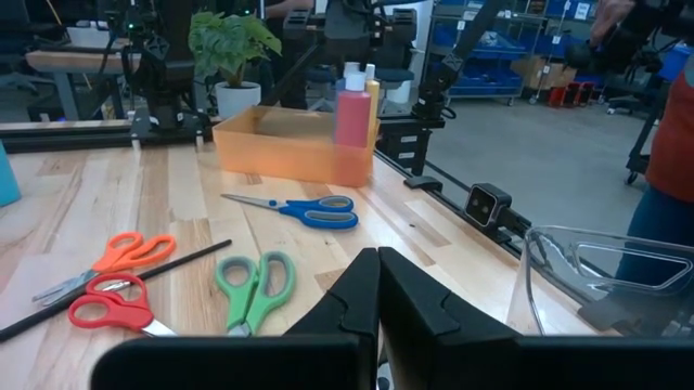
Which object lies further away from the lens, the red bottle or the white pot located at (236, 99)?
The white pot.
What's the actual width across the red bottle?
4.5 cm.
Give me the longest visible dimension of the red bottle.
10.3 cm.
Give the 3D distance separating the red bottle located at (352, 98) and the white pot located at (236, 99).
35.5 cm.
